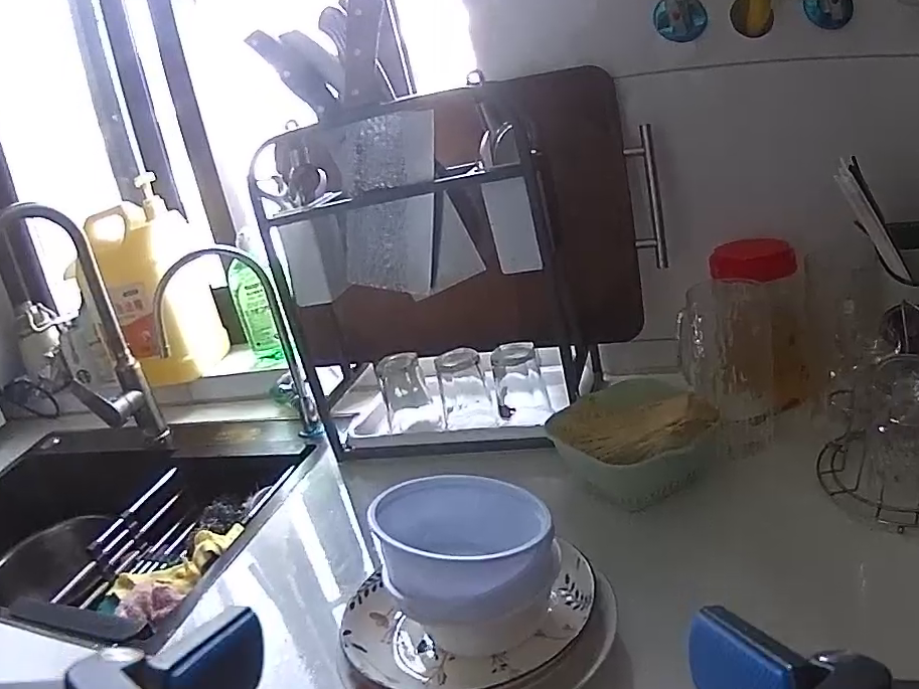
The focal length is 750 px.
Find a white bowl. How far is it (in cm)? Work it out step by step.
Pixel: (463, 567)
Edges: (377, 549), (552, 549)
Size in the image = 552 - 377 = 175 px
Physical size ≈ 10.5 cm
Distance = focal length × physical size / size in the image = 750 × 10.5 / 175 = 45.0 cm
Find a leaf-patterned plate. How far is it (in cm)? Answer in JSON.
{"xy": [391, 649], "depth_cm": 51.3}
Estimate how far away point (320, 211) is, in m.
0.69
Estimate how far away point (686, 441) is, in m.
0.60
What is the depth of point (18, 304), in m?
1.31
